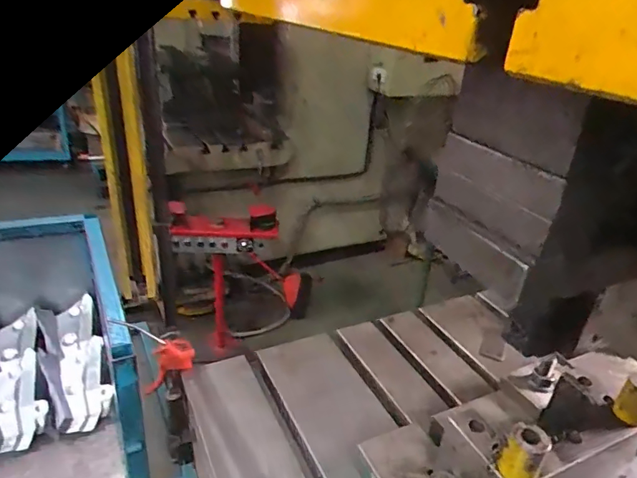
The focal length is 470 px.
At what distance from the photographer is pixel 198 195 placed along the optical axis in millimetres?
1857

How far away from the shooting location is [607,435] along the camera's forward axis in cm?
56.4

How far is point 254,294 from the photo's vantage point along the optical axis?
2290mm

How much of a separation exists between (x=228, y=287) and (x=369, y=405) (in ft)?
5.037

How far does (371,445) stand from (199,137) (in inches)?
56.09

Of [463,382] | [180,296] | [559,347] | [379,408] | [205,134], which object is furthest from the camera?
[180,296]

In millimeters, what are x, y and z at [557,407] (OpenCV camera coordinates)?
(350, 246, 686)

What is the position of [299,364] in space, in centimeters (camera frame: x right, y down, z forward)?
(-3.4, 21.9, 81.7)

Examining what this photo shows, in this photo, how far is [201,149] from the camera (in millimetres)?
1768

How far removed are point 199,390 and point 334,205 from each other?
5.256ft

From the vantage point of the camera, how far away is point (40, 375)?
107.6cm

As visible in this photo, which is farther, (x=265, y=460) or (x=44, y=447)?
(x=44, y=447)

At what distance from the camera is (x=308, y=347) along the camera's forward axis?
850 millimetres

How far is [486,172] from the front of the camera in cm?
25.3

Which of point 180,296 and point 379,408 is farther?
point 180,296

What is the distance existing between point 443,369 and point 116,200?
2.062 ft

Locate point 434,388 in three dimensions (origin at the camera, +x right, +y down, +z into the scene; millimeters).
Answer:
(198, 254, 798)

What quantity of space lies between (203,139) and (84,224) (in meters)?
0.756

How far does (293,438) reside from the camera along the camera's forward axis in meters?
0.703

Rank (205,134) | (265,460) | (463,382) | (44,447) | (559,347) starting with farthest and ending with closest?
(205,134) > (44,447) > (463,382) > (265,460) > (559,347)

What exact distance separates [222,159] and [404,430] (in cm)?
136.6

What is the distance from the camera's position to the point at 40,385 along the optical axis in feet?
3.460

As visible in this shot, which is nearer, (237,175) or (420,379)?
(420,379)
